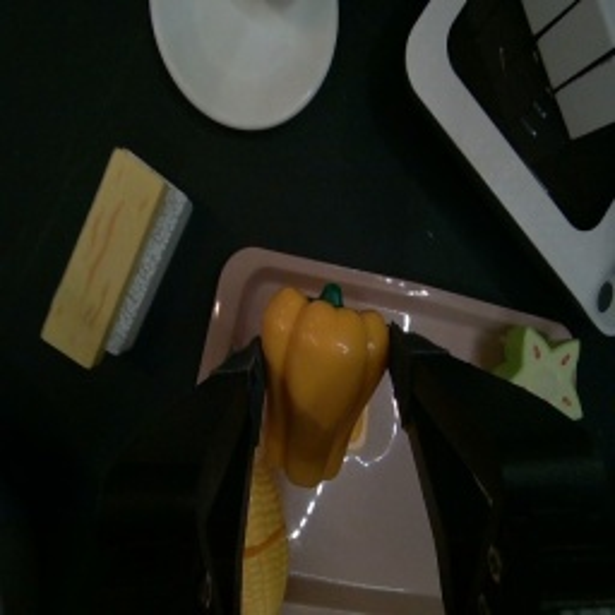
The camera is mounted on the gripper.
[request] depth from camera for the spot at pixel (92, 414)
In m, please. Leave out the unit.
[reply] 0.204
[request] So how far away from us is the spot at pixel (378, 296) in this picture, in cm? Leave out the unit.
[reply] 21.7
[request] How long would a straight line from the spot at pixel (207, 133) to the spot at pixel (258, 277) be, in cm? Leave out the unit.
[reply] 6.8
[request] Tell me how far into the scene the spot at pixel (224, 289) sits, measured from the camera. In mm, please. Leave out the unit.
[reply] 203
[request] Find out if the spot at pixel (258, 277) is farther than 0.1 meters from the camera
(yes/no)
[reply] Yes.
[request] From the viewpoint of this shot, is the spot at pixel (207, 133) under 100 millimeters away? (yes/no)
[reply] No.
